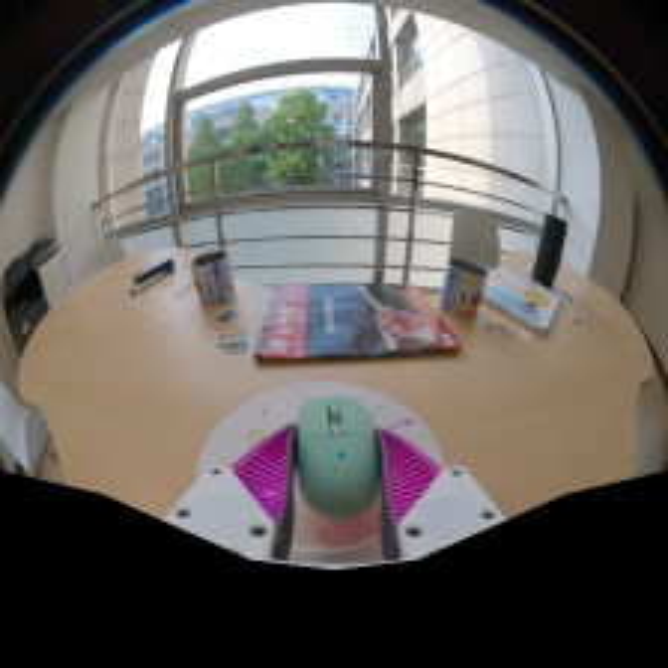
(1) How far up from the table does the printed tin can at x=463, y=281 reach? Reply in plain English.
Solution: I'd say 3.5 inches.
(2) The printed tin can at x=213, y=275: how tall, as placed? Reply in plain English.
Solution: I'd say 3.4 inches.
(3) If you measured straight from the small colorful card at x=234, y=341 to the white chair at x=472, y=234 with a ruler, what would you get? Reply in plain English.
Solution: Estimated: 52.7 inches.
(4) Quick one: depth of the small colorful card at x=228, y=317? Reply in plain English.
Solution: I'd say 16.5 inches.
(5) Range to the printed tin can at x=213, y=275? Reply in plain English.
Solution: About 16.2 inches.
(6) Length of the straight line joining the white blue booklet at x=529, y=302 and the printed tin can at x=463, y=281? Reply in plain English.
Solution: 9.4 inches
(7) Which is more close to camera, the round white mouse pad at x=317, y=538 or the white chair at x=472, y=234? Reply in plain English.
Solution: The round white mouse pad, I think.
